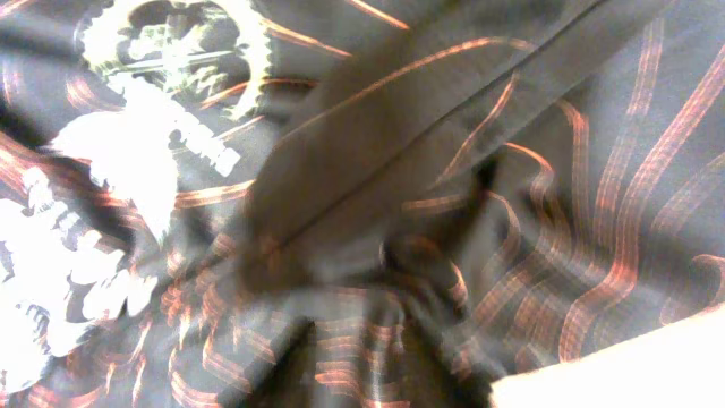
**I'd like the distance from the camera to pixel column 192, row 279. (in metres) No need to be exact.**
0.14 metres

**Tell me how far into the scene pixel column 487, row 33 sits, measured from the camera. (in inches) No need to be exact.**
4 inches

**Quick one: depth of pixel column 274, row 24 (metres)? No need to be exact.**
0.10 metres

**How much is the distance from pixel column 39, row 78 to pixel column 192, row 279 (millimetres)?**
85 millimetres

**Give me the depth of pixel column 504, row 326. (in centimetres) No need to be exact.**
14 centimetres

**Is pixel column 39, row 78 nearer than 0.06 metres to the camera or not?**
no

